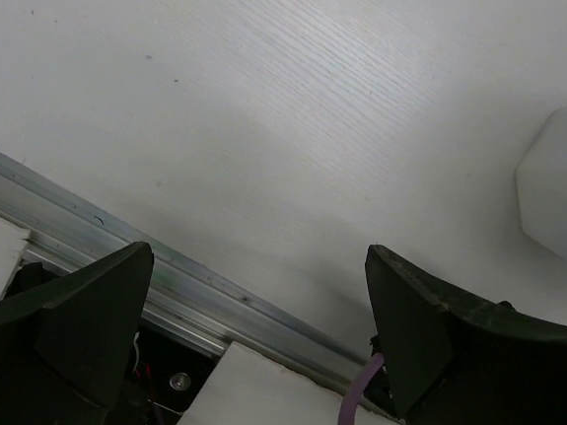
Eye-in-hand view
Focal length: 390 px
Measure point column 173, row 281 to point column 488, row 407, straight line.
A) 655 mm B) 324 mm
B
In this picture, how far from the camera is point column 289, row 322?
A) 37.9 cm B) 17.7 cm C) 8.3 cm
A
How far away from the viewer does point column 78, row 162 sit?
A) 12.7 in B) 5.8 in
A
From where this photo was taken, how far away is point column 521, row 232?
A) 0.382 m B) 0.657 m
A
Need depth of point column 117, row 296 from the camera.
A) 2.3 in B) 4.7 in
B
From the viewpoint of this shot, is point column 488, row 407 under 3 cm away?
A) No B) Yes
A
